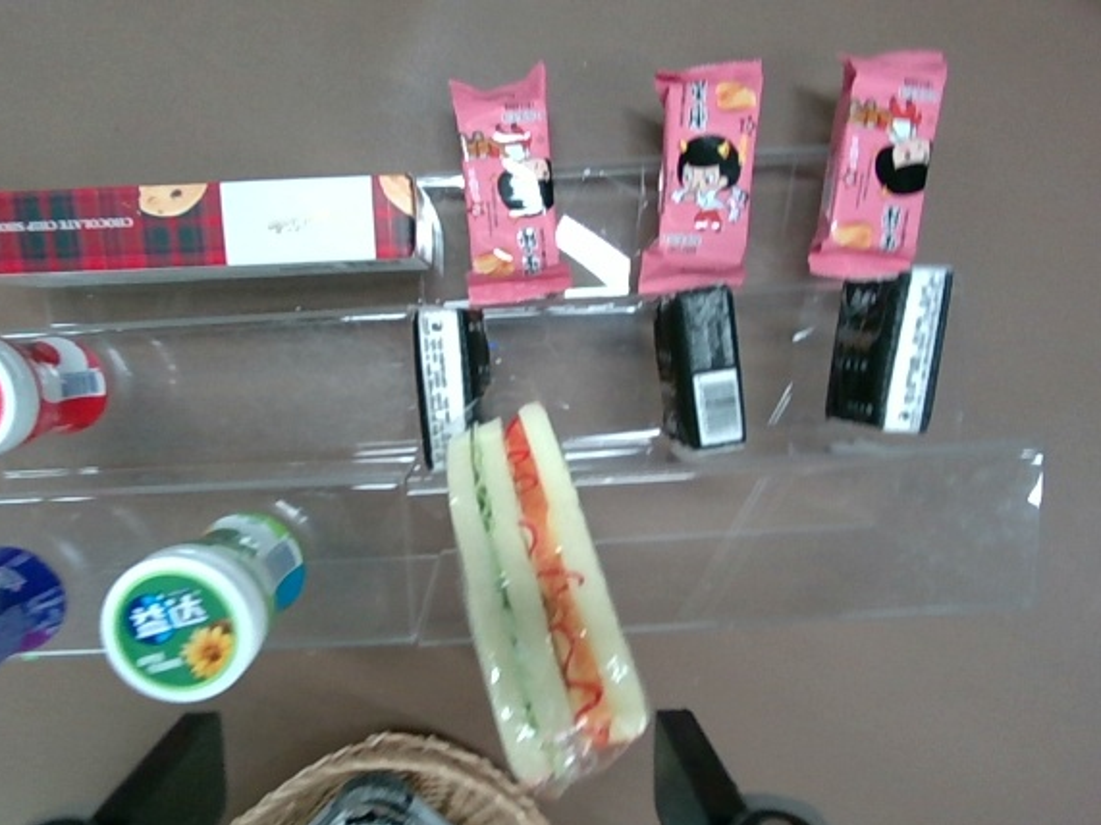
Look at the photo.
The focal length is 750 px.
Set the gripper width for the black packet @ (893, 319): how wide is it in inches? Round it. It's about 2 inches across.
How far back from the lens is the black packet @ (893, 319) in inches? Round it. 13 inches, roughly.
